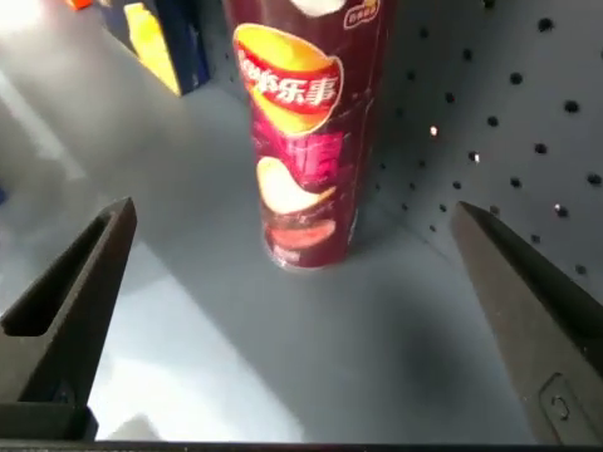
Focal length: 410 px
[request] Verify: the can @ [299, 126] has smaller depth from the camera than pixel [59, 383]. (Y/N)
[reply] N
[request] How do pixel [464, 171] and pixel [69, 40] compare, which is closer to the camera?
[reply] pixel [464, 171]
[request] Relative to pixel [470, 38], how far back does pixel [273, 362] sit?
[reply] 8.0 cm
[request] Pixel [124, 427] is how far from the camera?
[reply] 24.2 cm
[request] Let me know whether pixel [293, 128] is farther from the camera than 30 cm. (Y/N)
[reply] N
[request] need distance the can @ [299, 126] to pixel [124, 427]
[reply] 20.9 cm
